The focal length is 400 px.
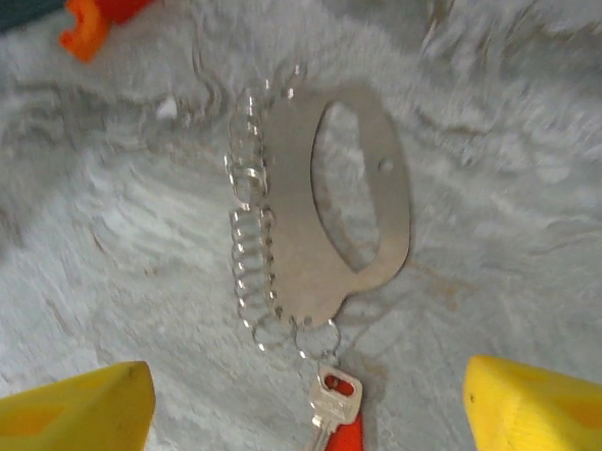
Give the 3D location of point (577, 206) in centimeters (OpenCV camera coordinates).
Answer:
(11.6, -0.8, 16.5)

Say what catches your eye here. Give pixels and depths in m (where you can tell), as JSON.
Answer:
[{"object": "wire rings", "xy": [250, 250]}, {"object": "key", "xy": [327, 406], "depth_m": 0.182}, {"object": "red tag", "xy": [342, 450], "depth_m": 0.172}]

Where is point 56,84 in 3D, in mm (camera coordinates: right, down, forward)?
(-240, -139, 390)

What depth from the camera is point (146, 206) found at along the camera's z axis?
0.278 metres

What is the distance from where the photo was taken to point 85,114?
34.9 centimetres

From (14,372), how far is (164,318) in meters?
0.138

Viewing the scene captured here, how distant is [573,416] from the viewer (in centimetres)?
7.1

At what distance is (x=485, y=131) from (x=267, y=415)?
17.4 cm

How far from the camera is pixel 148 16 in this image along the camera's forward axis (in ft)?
1.172

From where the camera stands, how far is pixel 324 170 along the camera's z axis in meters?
0.224

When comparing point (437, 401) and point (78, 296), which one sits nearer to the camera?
point (437, 401)

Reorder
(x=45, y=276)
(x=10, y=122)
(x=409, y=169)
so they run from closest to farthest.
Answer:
(x=409, y=169)
(x=45, y=276)
(x=10, y=122)

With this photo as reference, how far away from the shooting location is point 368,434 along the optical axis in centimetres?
17.1

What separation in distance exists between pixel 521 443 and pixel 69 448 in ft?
0.256

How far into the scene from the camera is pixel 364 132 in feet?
0.725

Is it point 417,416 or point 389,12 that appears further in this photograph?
point 389,12

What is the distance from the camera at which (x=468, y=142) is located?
19.4 centimetres

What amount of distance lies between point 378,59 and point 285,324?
0.160 metres
